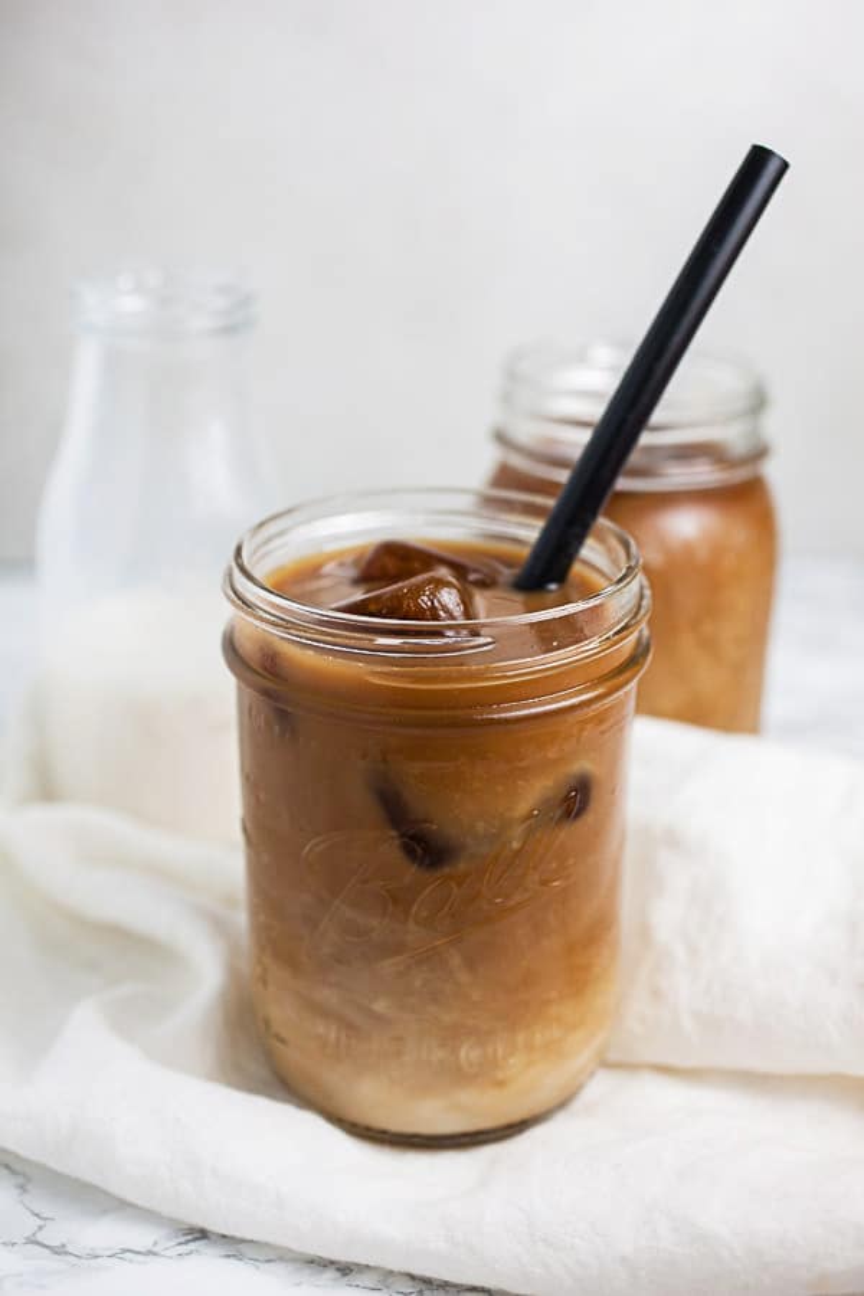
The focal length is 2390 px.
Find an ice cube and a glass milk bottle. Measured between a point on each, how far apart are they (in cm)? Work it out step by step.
Ice cube: pixel (418, 563), depth ≈ 46.8 cm
Glass milk bottle: pixel (149, 552), depth ≈ 58.8 cm
Gap across the image ≈ 6.7 cm
Depth gap = 58.8 − 46.8 = 12.0 cm
Distance = √(gap across the image² + depth gap²) = √(6.7² + 12.0²) = 13.7 cm
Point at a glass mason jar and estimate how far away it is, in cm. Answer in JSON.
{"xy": [461, 772], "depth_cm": 44.1}
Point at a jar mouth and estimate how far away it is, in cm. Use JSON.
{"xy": [419, 526], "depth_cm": 51.1}
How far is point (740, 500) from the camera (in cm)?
57.1
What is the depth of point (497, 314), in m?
0.759
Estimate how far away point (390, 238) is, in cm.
74.1
